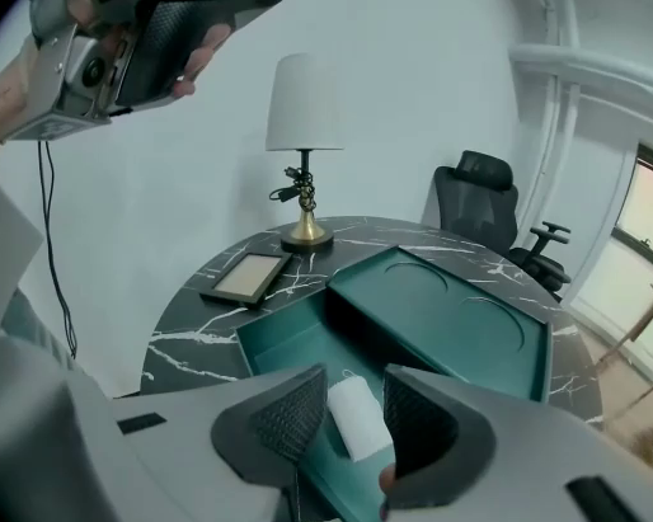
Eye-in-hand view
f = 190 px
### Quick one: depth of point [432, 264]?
9.6 inches

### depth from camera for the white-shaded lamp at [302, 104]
10.6 inches

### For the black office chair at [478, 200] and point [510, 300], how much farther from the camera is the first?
23.0 inches

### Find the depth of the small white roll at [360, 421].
4.7 inches

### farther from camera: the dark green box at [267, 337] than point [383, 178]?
No

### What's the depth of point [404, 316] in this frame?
6.9 inches

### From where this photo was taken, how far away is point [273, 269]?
13.6 inches

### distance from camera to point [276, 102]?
11.2 inches

